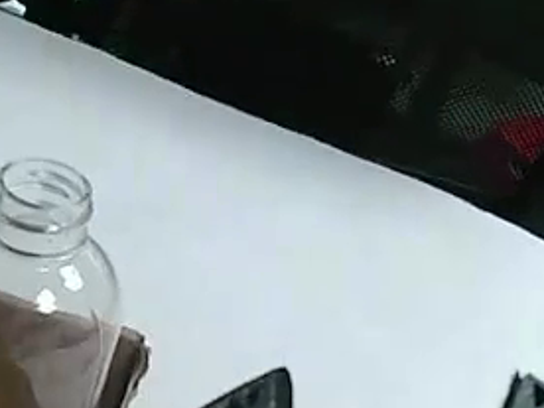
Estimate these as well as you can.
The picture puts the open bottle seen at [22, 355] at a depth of 0.18 m.
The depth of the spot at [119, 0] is 0.68 m.
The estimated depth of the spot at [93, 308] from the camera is 0.19 m.
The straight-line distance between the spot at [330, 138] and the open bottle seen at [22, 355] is 0.51 m.
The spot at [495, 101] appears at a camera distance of 0.61 m.
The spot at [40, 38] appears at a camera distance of 0.49 m.
